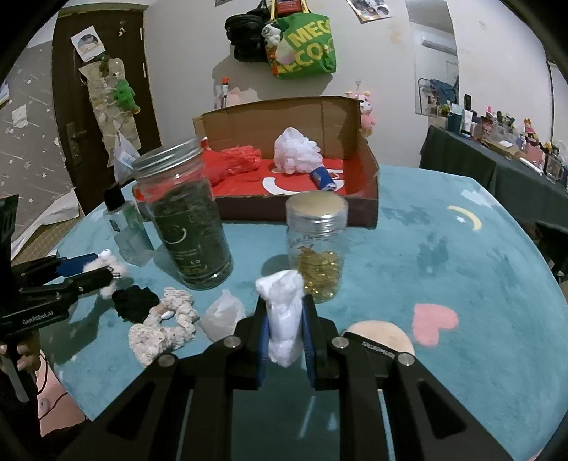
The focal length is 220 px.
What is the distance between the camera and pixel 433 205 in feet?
0.883

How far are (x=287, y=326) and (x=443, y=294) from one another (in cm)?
14.9

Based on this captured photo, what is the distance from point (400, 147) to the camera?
103.8 centimetres

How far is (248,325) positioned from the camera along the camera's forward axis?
0.299 ft

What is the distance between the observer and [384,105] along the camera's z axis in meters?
0.914

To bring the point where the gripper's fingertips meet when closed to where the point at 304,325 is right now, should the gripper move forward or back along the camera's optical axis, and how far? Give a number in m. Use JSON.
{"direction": "back", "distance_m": 0.031}

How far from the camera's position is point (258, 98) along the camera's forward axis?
41.45 inches

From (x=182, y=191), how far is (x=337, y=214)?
104 millimetres

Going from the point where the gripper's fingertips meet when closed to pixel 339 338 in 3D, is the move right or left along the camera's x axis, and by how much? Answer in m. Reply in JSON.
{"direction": "right", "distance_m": 0.021}

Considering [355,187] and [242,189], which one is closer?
[355,187]

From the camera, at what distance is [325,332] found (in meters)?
0.088

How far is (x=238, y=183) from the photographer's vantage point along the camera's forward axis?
1.202 feet

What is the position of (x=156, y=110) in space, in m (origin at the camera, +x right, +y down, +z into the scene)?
(-0.961, -1.012, 1.183)

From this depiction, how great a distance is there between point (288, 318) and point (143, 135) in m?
1.668

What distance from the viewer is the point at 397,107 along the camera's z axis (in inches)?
35.23

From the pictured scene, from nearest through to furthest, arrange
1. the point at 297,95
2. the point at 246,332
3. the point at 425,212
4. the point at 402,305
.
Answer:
the point at 246,332, the point at 402,305, the point at 425,212, the point at 297,95

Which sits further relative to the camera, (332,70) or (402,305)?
(332,70)

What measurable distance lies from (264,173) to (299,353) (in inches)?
13.80

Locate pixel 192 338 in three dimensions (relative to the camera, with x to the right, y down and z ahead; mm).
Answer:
(-72, 72, 149)

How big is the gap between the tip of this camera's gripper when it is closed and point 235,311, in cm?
3.9

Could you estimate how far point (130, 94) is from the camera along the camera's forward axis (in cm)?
83.3

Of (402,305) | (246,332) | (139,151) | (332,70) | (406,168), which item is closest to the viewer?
(246,332)

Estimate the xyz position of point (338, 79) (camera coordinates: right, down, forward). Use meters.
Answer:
(0.287, -0.894, 0.888)

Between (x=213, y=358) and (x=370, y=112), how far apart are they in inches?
48.69

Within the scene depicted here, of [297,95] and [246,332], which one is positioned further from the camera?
[297,95]

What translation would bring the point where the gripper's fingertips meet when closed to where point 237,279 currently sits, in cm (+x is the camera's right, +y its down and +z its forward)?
(-4.5, -0.5, 6.8)

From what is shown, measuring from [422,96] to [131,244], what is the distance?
1.376 metres
